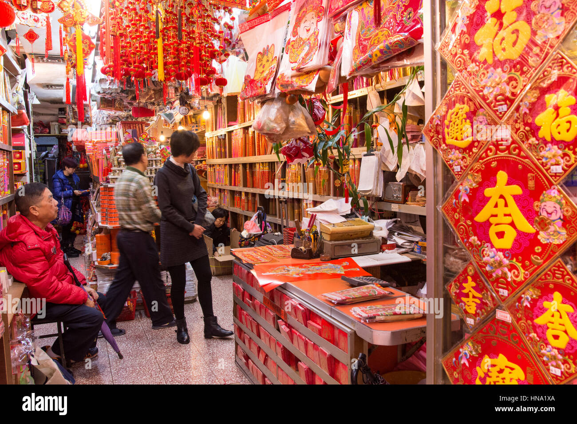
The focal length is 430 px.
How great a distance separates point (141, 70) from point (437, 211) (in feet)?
12.0

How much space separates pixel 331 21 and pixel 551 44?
125 cm

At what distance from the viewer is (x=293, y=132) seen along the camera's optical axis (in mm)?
2748

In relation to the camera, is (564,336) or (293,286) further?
(293,286)

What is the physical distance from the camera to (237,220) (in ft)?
23.2

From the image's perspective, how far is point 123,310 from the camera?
4098 millimetres

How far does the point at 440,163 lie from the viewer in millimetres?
1346

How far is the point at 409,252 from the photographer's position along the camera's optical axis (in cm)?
287

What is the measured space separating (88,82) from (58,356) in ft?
17.6

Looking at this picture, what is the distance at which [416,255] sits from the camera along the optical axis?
275 cm

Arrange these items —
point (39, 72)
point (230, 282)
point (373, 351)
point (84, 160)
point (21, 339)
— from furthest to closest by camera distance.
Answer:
point (84, 160) → point (39, 72) → point (230, 282) → point (21, 339) → point (373, 351)

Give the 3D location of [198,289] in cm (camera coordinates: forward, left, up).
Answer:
(350, 73, -63)

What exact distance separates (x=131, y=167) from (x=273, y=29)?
1661 millimetres

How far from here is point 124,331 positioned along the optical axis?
3.79 metres

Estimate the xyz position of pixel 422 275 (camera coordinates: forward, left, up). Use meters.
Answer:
(2.92, -0.91, -0.43)

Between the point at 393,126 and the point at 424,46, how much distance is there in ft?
5.82

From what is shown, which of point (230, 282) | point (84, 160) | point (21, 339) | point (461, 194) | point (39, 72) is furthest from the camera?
point (84, 160)

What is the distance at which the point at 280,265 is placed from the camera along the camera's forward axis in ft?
8.47

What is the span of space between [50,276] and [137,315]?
166 centimetres

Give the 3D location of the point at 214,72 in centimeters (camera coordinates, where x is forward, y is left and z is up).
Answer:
(399, 69, 129)

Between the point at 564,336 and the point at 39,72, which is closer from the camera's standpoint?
the point at 564,336

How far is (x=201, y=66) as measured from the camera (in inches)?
153
